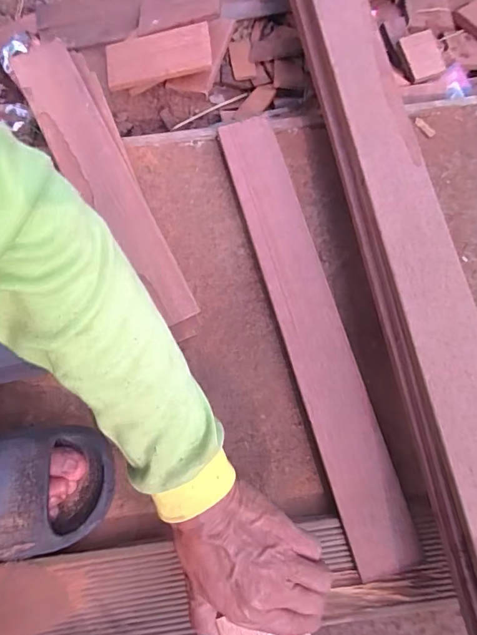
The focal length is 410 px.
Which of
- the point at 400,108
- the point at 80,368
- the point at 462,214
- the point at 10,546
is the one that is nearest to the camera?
the point at 80,368

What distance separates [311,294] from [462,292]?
0.467ft

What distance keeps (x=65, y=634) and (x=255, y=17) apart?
0.802 meters

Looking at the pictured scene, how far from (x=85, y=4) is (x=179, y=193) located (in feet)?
1.279

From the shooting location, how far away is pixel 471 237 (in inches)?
18.71

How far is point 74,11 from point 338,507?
2.521 feet

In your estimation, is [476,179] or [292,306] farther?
[476,179]

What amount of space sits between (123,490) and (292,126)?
465mm

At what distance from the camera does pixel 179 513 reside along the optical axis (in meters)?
0.273

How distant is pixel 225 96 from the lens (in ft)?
1.937

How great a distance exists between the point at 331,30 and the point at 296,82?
0.374 feet

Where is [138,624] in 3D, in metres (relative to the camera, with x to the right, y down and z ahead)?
(-0.091, 0.280, 0.370)

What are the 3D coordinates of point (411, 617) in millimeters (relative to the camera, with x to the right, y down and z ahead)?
(166, 287, 388)

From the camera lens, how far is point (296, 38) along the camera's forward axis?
1.897ft

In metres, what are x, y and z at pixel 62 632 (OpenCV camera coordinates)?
(-0.160, 0.285, 0.368)

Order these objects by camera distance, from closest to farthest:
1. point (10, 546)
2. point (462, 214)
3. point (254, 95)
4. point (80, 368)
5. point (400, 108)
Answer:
point (80, 368) < point (10, 546) < point (400, 108) < point (462, 214) < point (254, 95)

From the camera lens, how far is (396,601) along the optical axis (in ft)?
1.232

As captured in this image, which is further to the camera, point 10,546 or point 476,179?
point 476,179

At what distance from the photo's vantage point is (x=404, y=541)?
0.378 meters

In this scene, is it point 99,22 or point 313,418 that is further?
point 99,22

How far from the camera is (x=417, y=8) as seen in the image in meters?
0.588

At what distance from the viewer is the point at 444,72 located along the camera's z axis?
21.74 inches

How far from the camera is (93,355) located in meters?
0.207
